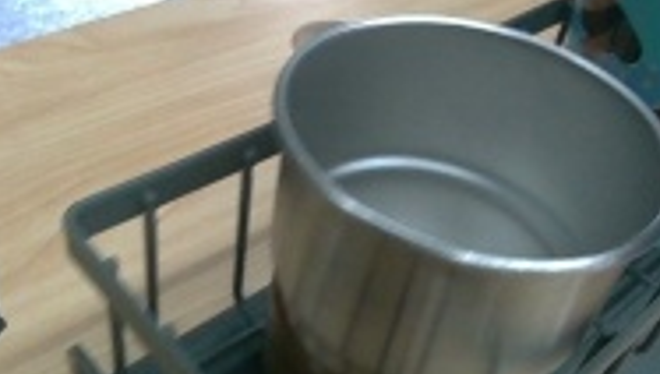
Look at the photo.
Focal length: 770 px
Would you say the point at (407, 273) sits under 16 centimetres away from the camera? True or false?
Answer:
true
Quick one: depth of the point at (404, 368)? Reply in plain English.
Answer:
The camera is 14.8 centimetres from the point at (404, 368).
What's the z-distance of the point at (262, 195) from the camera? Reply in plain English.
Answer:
The point at (262, 195) sits about 31.7 centimetres away.
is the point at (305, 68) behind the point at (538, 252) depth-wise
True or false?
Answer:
false
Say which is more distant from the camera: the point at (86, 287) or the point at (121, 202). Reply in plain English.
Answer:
I'd go with the point at (86, 287).
